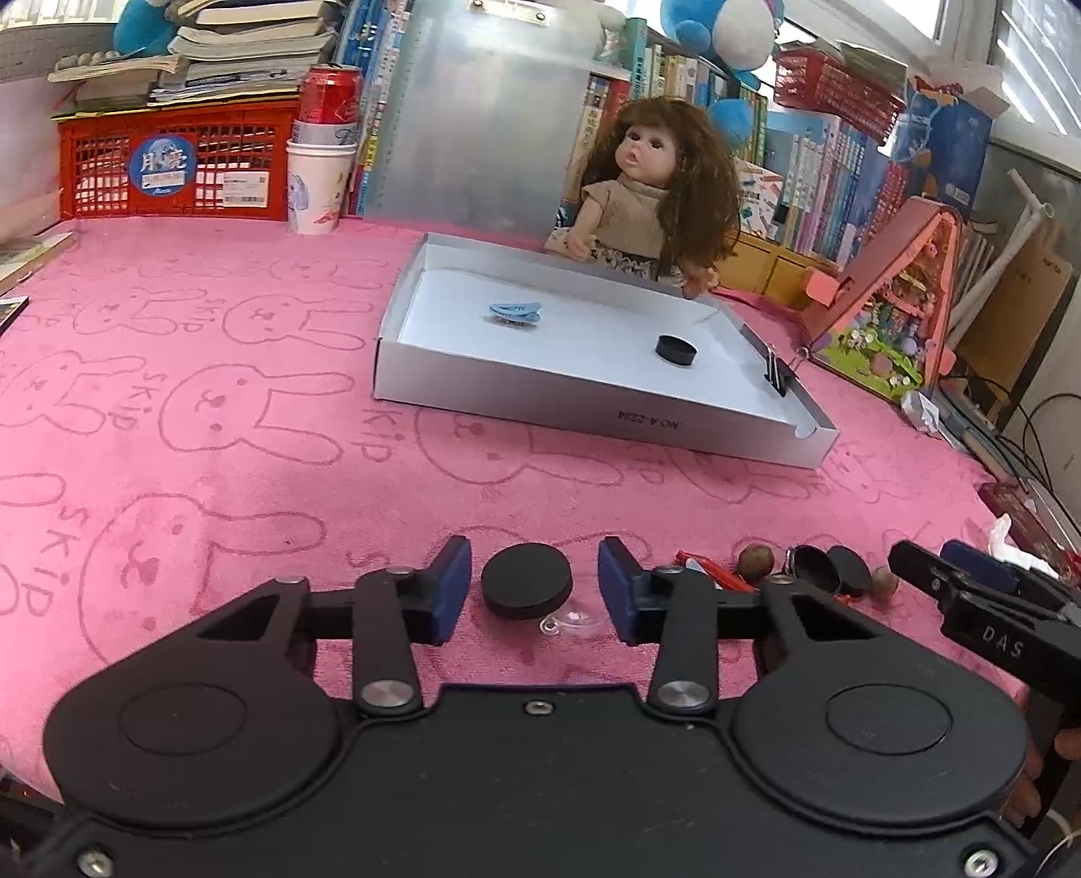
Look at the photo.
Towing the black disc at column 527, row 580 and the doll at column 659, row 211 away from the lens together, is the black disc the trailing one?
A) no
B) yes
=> B
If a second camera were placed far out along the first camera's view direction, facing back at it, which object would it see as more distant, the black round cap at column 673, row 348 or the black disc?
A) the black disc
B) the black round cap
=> A
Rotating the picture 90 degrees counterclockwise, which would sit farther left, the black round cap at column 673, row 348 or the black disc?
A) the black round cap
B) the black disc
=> A
